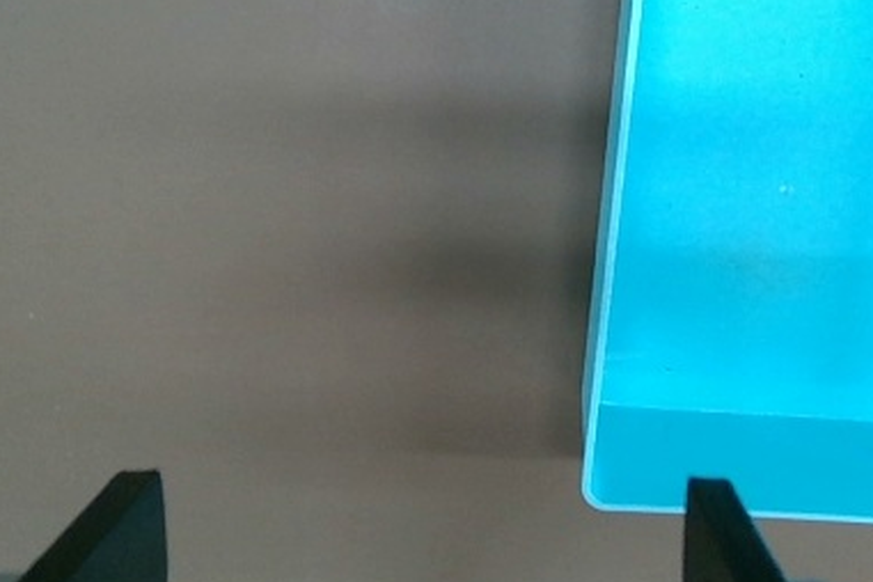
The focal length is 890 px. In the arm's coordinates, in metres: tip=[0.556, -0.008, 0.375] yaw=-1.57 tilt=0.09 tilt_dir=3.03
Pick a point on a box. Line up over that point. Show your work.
Box: pixel (864, 99)
Spot straight below the gripper: (473, 146)
Offset right in the image: about 0.236 m
Offset up in the image: about 0.026 m
Image right, in the arm's axes = (cos(yaw), sin(yaw)) = (cos(-1.57), sin(-1.57)) = (0.001, -1.000)
Image up, in the arm's axes = (-sin(yaw), cos(yaw)) = (1.000, 0.001)
Move = offset right * image right + offset up * image up = 0.236 * (0.001, -1.000) + 0.026 * (1.000, 0.001) = (0.026, -0.236) m
New position = tip + move = (0.556, -0.008) + (0.026, -0.236) = (0.582, -0.244) m
Distance to move = sqrt(0.026^2 + (-0.236)^2) = 0.237 m
Lined up before the move (within 0.02 m)? 0.237 >= 0.02, so no
